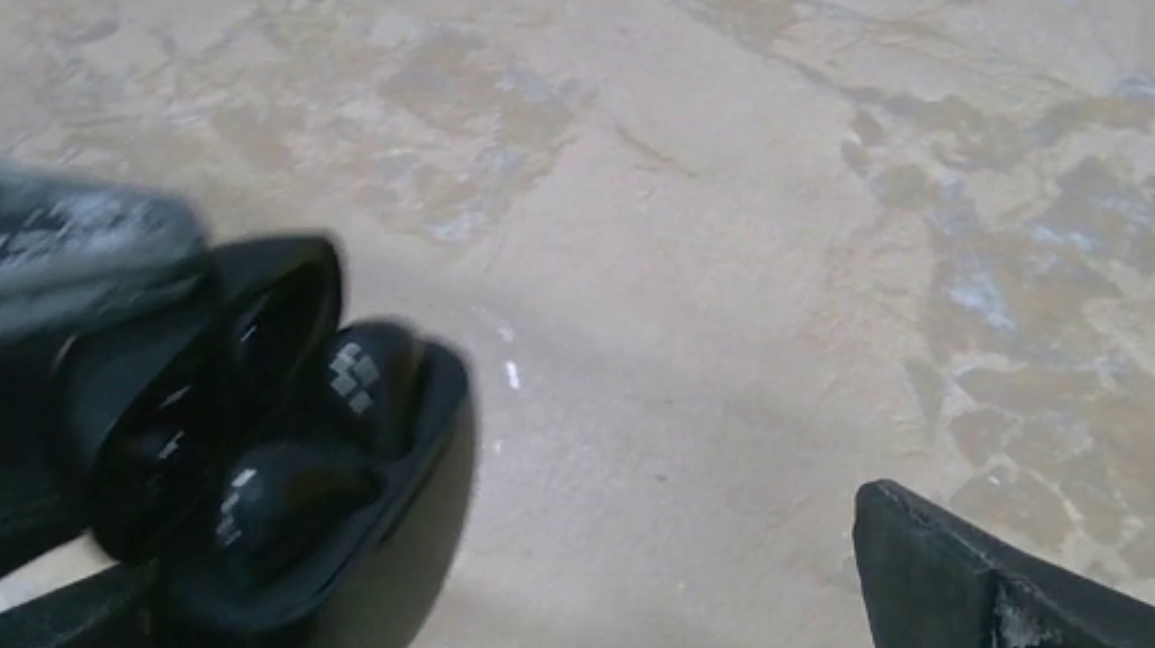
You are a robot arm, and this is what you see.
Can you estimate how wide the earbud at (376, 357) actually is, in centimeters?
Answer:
Best guess: 1.1 centimeters.
